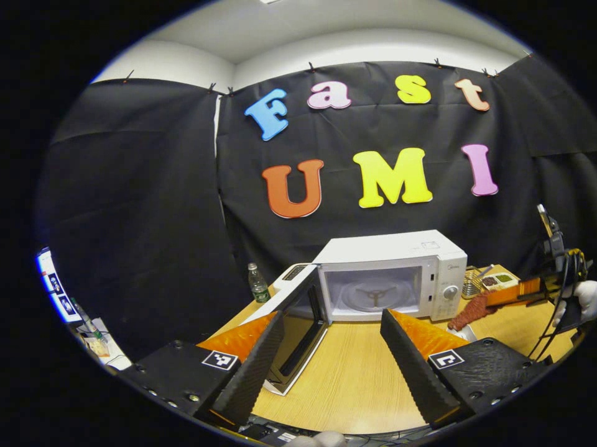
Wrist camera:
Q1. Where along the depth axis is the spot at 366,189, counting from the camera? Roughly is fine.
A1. About 32in

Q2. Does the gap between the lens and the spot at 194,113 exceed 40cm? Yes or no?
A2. Yes

